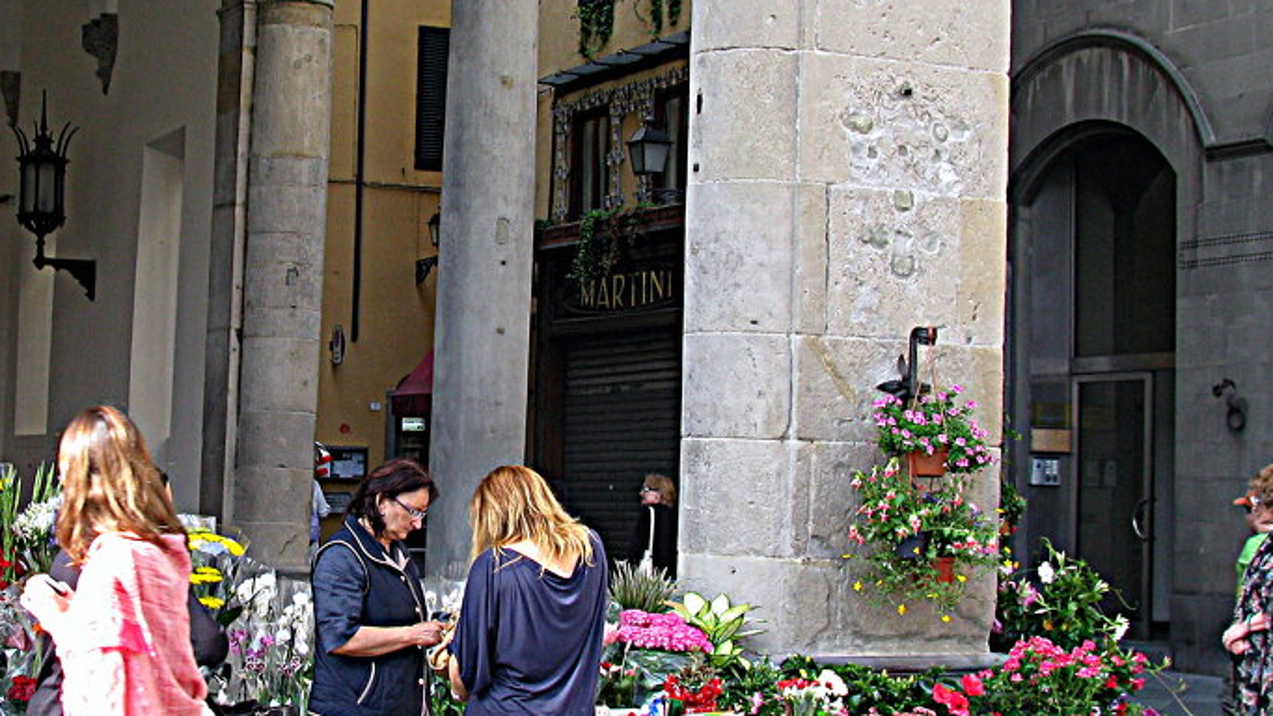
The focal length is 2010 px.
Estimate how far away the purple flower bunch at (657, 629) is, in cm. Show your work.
Endpoints: (613, 632), (707, 636)
Physical size ≈ 31.2 cm
Size in the image = √((707 − 613)² + (636 − 632)²) = 94 px
Distance = focal length × physical size ÷ size in the image = 2010 × 31.2 ÷ 94 = 667.1 cm
